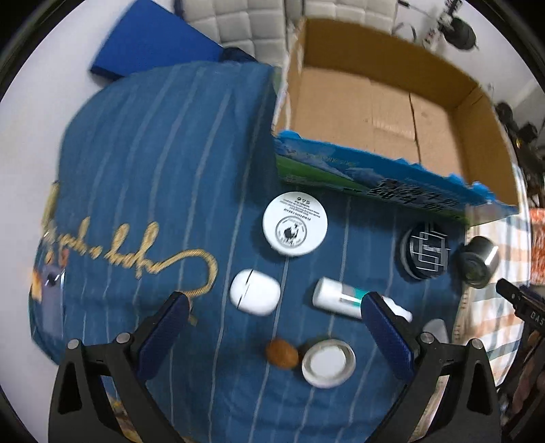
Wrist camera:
Check: the point at pixel [254, 295] nearer than 6 inches to camera? (yes/no) no
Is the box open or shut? open
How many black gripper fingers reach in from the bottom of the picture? There are two black gripper fingers.
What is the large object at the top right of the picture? a cardboard box
